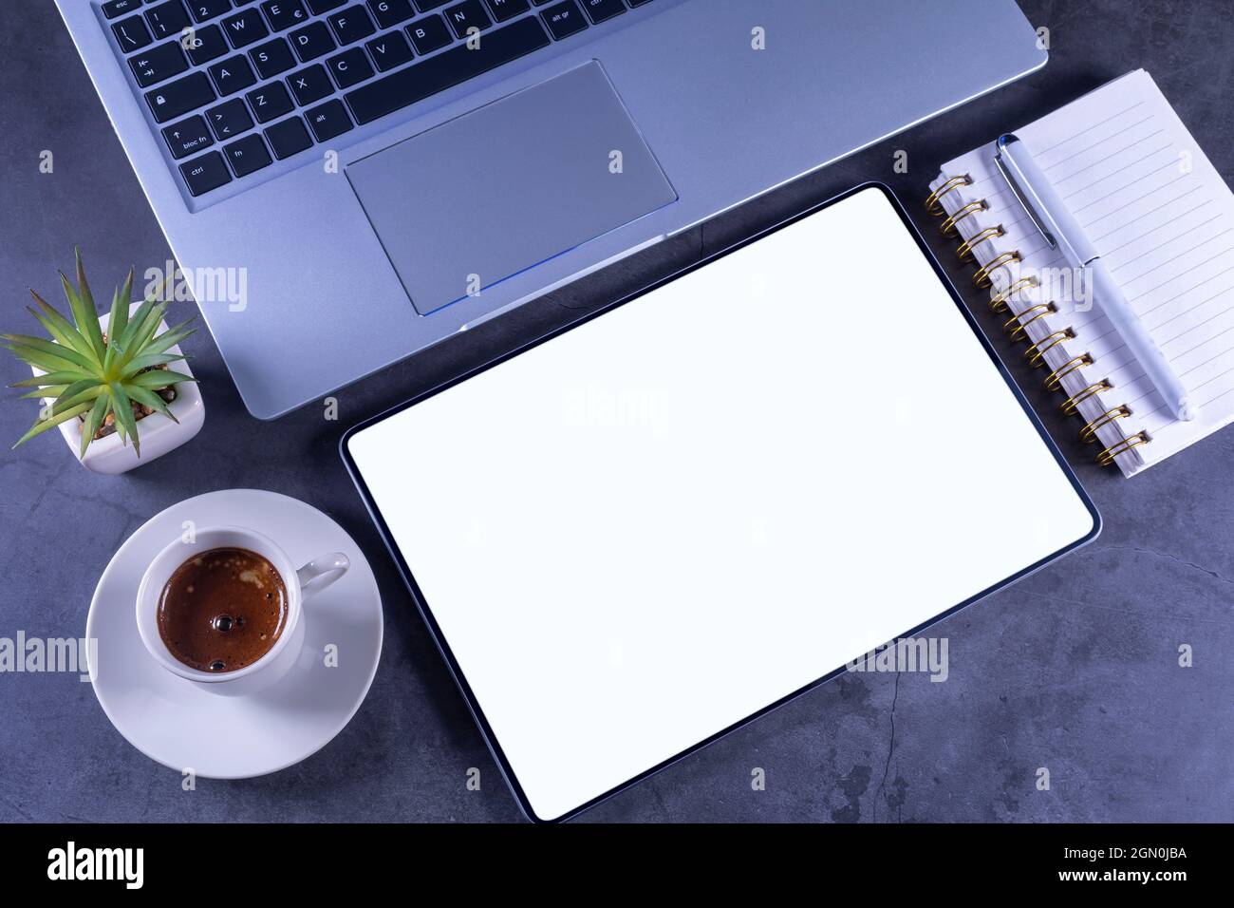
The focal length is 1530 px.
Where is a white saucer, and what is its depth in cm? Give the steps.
Position in the image: (258, 714)
Edges: (112, 722), (371, 574)
Apparent span = sqrt((371 - 112)**2 + (722 - 574)**2) = 298 px
Real span ~ 11.9 cm
Distance = focal length * real span / apparent span = 1530 * 11.9 / 298 = 61.1 cm
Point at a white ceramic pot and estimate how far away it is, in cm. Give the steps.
Position in the image: (147, 426)
Edges: (82, 463), (198, 389)
Apparent span = sqrt((198 - 82)**2 + (463 - 389)**2) = 138 px
Real span ~ 5.6 cm
Distance = focal length * real span / apparent span = 1530 * 5.6 / 138 = 62.1 cm
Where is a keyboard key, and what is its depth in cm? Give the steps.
Position in the image: (444, 70)
Edges: (350, 107), (543, 31)
Apparent span = sqrt((543 - 350)**2 + (107 - 31)**2) = 207 px
Real span ~ 8.6 cm
Distance = focal length * real span / apparent span = 1530 * 8.6 / 207 = 63.6 cm
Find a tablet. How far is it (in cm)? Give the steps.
Position in the image: (712, 501)
Edges: (428, 624), (1002, 370)
Apparent span = sqrt((1002 - 428)**2 + (624 - 370)**2) = 628 px
Real span ~ 25.5 cm
Distance = focal length * real span / apparent span = 1530 * 25.5 / 628 = 62.1 cm
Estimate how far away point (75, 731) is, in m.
0.621
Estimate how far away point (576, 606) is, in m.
0.611
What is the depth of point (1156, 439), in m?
0.625
